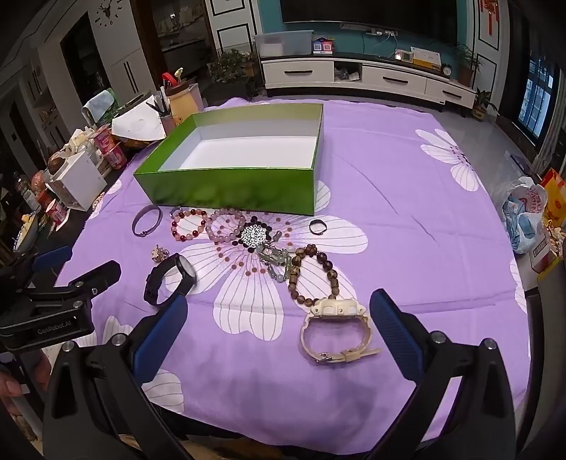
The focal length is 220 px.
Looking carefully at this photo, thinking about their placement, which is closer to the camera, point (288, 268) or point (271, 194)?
point (288, 268)

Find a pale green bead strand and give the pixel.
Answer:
[278, 262]

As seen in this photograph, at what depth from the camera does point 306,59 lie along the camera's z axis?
4.488 feet

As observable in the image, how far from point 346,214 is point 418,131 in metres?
0.337

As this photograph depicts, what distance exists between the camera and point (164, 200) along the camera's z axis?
12.54 inches

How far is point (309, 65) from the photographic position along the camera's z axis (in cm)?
141.5

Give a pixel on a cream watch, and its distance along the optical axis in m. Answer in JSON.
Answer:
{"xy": [336, 329], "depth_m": 0.191}

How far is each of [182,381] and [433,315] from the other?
10.83 inches

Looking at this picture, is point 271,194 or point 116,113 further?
point 116,113

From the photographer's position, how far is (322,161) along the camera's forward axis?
348 millimetres

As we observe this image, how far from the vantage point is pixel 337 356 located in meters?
0.164

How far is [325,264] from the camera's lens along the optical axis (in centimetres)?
22.9

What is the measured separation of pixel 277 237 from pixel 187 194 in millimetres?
148

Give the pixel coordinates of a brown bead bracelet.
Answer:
(315, 276)

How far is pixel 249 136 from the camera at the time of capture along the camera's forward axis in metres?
0.419

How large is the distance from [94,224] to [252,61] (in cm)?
197.5

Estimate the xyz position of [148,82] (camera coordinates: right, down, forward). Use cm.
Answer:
(-162.7, -182.3, 186.7)

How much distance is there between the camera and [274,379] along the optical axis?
0.169m

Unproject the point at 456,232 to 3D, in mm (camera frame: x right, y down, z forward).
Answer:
(249, 4, 231)

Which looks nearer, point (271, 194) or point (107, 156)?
point (271, 194)
